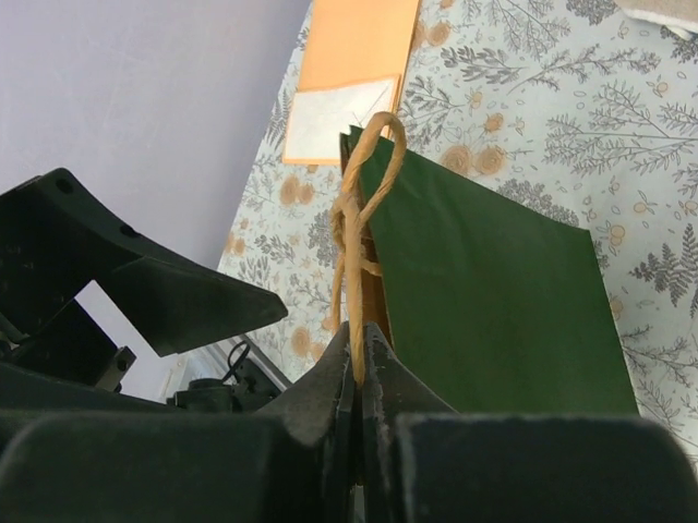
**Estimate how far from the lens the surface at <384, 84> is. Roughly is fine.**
0.58 metres

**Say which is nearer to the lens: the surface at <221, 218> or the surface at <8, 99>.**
The surface at <8, 99>

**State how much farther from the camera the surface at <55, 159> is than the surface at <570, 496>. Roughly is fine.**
0.60 metres

